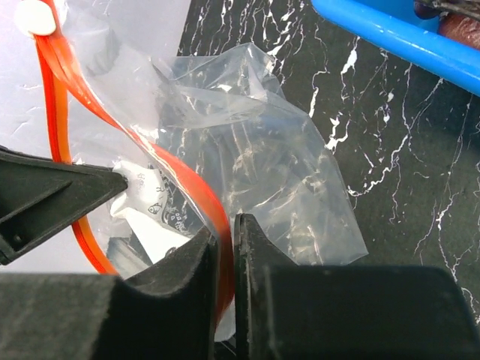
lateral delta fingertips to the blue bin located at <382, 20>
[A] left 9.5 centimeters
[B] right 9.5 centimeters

B

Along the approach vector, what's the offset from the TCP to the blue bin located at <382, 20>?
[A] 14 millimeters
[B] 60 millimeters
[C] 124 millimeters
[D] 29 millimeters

C

